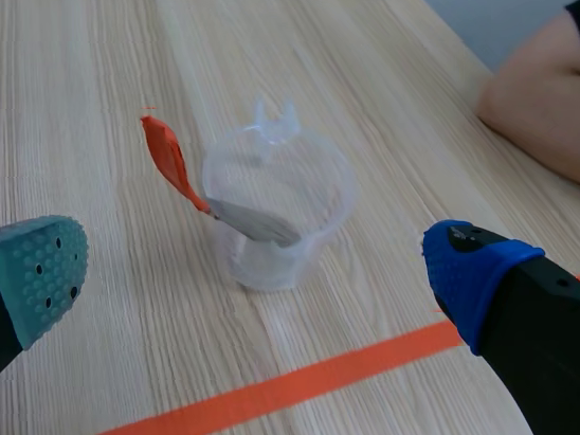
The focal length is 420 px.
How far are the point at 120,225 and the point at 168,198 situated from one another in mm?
44

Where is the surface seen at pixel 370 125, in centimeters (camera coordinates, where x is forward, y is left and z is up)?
(43.5, -8.5, 9.6)

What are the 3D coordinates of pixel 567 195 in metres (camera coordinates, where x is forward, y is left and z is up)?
(0.423, -0.289, 0.023)

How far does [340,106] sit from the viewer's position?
444mm

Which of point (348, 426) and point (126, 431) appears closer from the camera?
point (126, 431)

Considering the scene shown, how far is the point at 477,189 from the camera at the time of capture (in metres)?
0.405

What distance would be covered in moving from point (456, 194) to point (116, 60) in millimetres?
364

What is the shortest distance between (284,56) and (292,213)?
8.86 inches

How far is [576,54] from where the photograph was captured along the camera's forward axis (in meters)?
0.385

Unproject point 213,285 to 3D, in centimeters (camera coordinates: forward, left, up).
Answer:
(29.7, 5.5, -4.9)

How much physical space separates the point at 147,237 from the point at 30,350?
4.09 inches

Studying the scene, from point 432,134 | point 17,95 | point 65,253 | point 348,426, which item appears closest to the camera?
point 65,253

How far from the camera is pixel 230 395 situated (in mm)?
254

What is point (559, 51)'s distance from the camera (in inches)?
15.40

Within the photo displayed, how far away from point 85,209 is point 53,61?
0.186 meters

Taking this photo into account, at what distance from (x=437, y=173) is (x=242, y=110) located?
0.203m

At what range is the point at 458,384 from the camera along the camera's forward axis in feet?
0.933

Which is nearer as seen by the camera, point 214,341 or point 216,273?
point 214,341

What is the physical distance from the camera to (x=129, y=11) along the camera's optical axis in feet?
1.563

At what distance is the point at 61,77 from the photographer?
39.4 centimetres

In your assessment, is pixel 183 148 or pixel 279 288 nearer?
pixel 279 288

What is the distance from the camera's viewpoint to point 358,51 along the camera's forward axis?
51.5 centimetres

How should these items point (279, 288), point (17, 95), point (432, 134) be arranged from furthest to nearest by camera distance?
point (432, 134) > point (17, 95) > point (279, 288)
